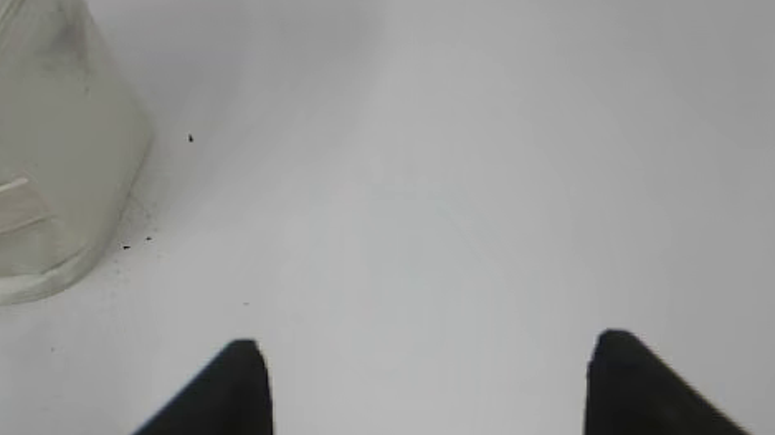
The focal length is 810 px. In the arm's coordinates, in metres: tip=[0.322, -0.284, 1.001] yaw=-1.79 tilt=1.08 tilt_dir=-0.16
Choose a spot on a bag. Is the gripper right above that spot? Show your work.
Bag: pixel (5, 131)
Where the gripper would land: below the image
Offset right in the image ~ -0.172 m
Offset up in the image ~ 0.174 m
Image right, in the arm's axes = (cos(yaw), sin(yaw)) = (cos(-1.79), sin(-1.79)) = (-0.217, -0.976)
Image up, in the arm's axes = (-sin(yaw), cos(yaw)) = (0.976, -0.217)
Move = offset right * image right + offset up * image up = -0.172 * (-0.217, -0.976) + 0.174 * (0.976, -0.217) = (0.207, 0.130) m
New position = tip + move = (0.322, -0.284) + (0.207, 0.130) = (0.529, -0.154) m
Distance to move = sqrt(0.207**2 + 0.130**2) = 0.244 m
Lined up (within 0.02 m)? 0.244 >= 0.02, so no
